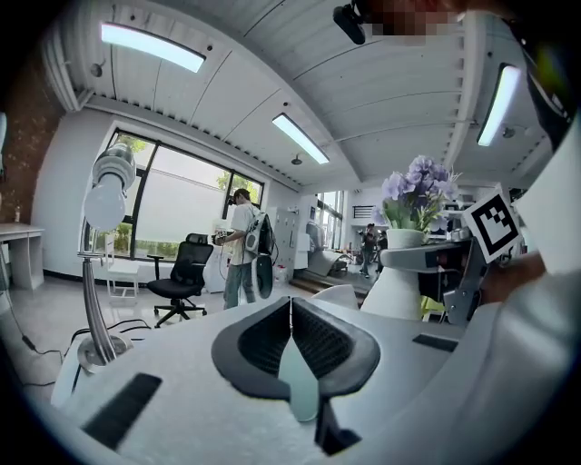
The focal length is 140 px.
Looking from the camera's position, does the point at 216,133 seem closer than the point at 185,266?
No

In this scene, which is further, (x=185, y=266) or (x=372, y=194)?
(x=372, y=194)

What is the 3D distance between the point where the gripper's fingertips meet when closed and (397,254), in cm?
13.8

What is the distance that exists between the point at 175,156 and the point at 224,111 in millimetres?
1349

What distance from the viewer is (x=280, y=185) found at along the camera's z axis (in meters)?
3.773

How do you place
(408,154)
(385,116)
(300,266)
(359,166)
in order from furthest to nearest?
(300,266) → (359,166) → (408,154) → (385,116)

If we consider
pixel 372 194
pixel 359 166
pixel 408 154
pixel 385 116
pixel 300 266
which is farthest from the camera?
pixel 372 194

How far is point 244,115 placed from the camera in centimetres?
167.2

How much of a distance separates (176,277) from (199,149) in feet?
7.478

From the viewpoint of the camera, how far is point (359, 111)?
53.08 inches

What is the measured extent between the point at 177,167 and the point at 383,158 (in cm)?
399.6

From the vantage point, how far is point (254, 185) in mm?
3426

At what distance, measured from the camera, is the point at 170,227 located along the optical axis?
6.691 feet

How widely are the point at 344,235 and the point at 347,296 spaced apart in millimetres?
4335

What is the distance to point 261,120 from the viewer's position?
1769mm

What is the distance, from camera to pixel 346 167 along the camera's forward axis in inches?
111.48

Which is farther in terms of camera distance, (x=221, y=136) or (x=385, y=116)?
(x=221, y=136)

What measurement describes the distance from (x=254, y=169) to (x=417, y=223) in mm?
3399

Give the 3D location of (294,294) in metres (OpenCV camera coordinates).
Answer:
(0.061, 1.342, 2.694)

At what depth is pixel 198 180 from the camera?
2.389 metres

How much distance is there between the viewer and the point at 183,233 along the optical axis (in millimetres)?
2246

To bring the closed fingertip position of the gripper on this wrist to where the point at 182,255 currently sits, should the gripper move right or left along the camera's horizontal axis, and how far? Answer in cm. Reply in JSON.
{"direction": "left", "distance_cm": 144.8}

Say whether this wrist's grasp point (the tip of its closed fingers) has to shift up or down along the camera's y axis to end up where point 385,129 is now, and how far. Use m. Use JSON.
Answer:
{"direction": "up", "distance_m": 1.500}

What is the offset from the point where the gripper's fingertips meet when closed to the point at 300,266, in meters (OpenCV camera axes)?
(0.254, 0.970, 3.678)

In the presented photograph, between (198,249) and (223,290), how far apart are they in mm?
1006

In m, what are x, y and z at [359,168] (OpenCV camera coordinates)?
(1.519, -1.401, 2.756)

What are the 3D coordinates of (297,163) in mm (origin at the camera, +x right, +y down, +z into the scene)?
(100, -1192, 2271)
